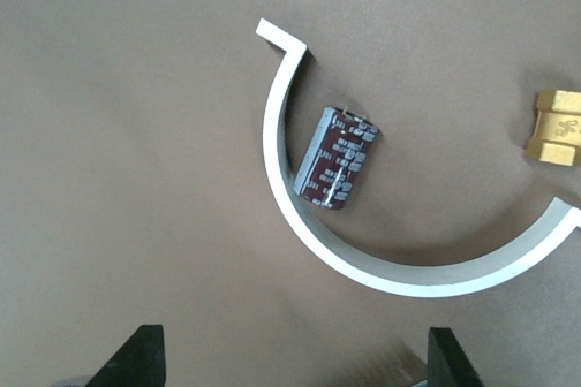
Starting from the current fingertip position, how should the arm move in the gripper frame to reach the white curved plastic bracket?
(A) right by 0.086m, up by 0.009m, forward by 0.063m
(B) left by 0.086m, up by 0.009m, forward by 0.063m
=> (A)
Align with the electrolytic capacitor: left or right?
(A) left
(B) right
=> (B)
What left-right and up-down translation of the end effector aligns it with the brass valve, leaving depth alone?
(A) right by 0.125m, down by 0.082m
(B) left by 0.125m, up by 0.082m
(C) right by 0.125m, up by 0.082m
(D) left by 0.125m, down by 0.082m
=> (C)
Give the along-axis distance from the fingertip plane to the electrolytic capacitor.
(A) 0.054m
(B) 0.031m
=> (A)
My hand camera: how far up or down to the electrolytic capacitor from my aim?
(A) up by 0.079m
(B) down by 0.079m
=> (A)
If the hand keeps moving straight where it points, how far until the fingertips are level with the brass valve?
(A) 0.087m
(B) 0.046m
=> (B)
